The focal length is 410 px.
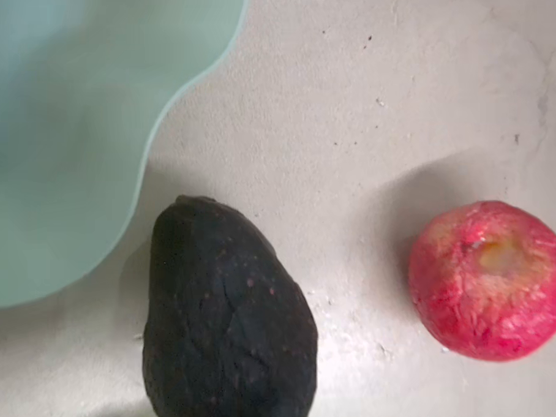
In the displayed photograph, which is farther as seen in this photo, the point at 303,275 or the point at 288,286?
the point at 303,275

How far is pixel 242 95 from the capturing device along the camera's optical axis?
0.175 meters

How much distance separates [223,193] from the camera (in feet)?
0.562

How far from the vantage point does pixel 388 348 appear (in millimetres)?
194

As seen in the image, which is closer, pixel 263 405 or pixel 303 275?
pixel 263 405

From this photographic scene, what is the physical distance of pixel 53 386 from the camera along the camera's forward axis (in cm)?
14.9

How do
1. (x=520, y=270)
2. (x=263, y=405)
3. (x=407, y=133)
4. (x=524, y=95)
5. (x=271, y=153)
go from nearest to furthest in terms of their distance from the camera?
(x=263, y=405), (x=520, y=270), (x=271, y=153), (x=407, y=133), (x=524, y=95)

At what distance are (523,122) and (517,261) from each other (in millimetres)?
95

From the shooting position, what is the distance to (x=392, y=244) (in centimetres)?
19.6

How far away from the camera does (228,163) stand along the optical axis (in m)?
0.172

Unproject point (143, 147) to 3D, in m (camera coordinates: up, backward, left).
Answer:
(0.014, -0.104, 0.035)

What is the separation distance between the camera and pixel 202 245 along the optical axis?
12.8cm

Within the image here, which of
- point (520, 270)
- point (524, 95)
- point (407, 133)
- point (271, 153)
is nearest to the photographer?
point (520, 270)

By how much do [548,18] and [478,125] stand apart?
0.212 ft

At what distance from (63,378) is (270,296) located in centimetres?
9.3

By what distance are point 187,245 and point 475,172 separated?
15.0 cm

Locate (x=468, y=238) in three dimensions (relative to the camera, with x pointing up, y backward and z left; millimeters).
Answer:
(-11, -162, -71)

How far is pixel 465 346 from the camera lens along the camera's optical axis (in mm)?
159

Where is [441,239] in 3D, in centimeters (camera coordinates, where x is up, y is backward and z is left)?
(-1.2, -16.5, -6.2)

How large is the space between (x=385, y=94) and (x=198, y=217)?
10.9cm

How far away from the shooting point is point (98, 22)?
5.65 inches

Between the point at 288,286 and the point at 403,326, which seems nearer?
the point at 288,286

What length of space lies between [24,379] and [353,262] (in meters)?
0.143
